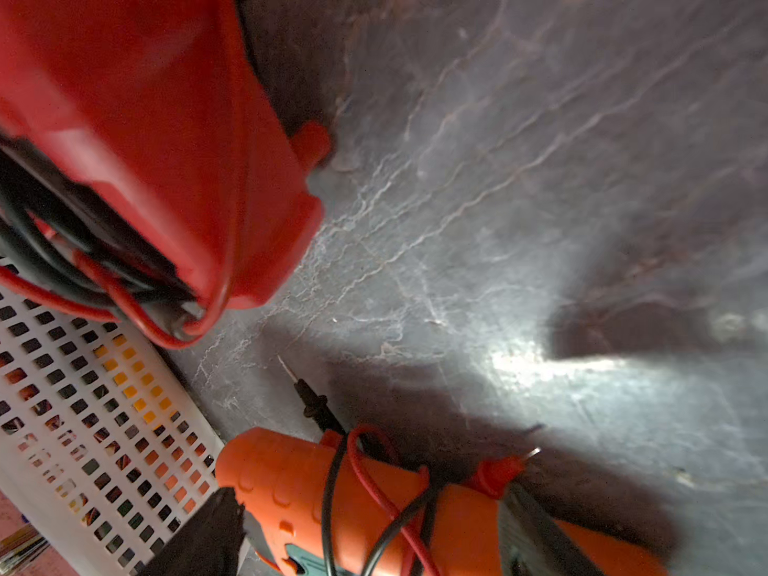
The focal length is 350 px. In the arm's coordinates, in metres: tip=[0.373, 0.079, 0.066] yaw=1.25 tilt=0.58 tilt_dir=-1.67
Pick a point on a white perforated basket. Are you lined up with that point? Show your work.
White perforated basket: at (53, 391)
Spot straight below the gripper: (443, 383)
Gap right in the image ≈ -0.206 m
Gap up in the image ≈ -0.060 m
Image right, in the arm's axes = (cos(yaw), sin(yaw)) = (cos(1.25), sin(1.25)) = (0.315, 0.949)
Image up, in the arm's axes = (-sin(yaw), cos(yaw)) = (-0.949, 0.315)
Move = gap right × image right + gap up × image up = -0.206 × (0.315, 0.949) + (-0.060) × (-0.949, 0.315) = (-0.008, -0.214) m
New position = tip + move = (0.373, 0.079) + (-0.008, -0.214) = (0.365, -0.135) m
Length of the move = √((-0.008)² + (-0.214)²) = 0.214 m
Lined up (within 0.02 m)? 0.214 ≥ 0.02, so no
